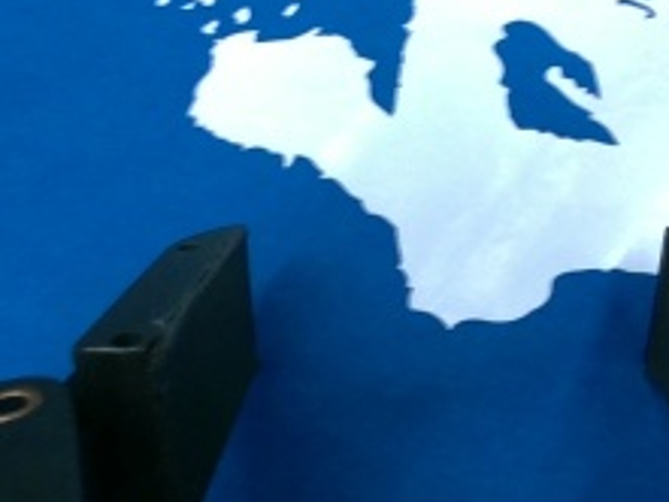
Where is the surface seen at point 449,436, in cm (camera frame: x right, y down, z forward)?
(1.8, 2.9, 10.0)

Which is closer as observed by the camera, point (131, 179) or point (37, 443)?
point (37, 443)

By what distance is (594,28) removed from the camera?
5.07 inches

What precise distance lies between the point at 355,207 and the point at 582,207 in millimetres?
40

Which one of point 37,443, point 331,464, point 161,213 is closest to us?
point 37,443

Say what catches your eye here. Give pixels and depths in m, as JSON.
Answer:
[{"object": "cloth", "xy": [62, 137], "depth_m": 0.130}]

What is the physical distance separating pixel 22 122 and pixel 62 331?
48 mm

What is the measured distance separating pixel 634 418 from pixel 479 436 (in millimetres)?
24

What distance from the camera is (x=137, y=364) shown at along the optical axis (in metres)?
0.067

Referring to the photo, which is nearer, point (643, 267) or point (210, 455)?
point (210, 455)

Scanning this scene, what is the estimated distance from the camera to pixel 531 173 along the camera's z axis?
11.7 centimetres

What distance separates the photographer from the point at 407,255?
0.113 metres

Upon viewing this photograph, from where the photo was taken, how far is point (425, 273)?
11.1 centimetres

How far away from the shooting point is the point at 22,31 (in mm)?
142

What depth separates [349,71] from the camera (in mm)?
130

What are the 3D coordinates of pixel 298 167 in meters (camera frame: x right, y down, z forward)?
(-0.006, -0.015, 0.123)

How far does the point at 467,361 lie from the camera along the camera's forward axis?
10.4 centimetres

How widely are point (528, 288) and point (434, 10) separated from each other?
6.3 centimetres
